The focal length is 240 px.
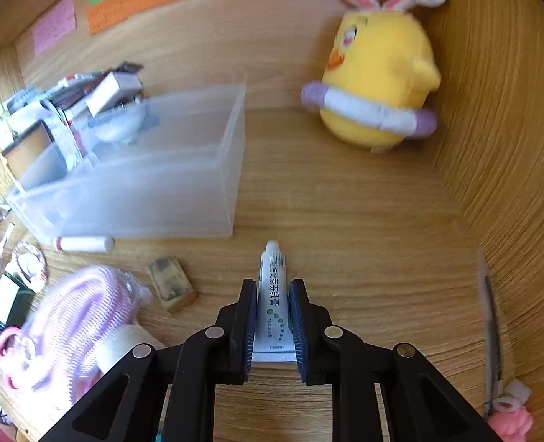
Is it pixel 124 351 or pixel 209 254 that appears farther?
pixel 209 254

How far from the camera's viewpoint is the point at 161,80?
0.311m

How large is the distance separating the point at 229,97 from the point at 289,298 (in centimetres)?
21.8

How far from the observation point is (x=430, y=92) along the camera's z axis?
20.9cm

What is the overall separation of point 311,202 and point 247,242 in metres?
0.066

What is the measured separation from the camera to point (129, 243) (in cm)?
17.9

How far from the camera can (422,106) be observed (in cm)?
19.1

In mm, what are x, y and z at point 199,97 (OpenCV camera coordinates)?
(-80, -137, 230)

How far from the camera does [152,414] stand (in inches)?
1.85

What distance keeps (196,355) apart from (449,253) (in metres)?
0.196

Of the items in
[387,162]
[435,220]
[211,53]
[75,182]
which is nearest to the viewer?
[75,182]

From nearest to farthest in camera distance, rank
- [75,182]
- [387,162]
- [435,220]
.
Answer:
[75,182]
[435,220]
[387,162]

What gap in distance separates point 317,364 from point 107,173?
157 mm

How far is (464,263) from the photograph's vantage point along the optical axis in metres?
0.148

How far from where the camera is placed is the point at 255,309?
0.340 ft

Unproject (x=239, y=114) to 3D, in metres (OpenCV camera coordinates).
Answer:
(-0.025, -0.083, 0.170)

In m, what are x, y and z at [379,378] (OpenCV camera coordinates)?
(0.036, 0.052, 0.061)

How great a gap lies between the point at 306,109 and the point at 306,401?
371mm

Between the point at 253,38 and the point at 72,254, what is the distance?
355mm

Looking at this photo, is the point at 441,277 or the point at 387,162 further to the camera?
the point at 387,162

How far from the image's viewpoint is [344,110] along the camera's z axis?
0.613 feet

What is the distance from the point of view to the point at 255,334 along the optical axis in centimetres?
9.7

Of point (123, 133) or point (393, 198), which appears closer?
point (393, 198)
